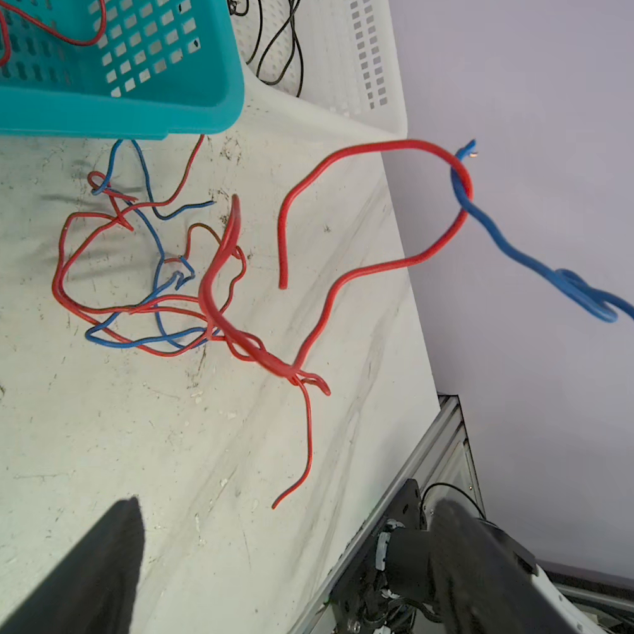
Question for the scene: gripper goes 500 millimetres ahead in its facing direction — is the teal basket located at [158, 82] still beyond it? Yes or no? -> No
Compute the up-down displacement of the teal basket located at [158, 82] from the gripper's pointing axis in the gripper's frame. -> Move 74 millimetres up.
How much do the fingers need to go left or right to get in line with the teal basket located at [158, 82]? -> Looks like 79 millimetres to the left.
